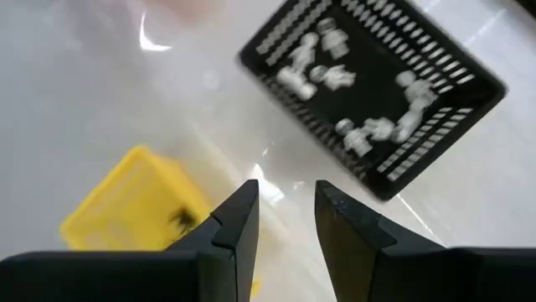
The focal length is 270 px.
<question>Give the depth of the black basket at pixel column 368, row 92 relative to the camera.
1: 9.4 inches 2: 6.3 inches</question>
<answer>1</answer>
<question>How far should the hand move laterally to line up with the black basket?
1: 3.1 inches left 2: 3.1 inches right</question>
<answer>2</answer>
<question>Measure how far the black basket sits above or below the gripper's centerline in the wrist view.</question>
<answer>0.7 inches up</answer>
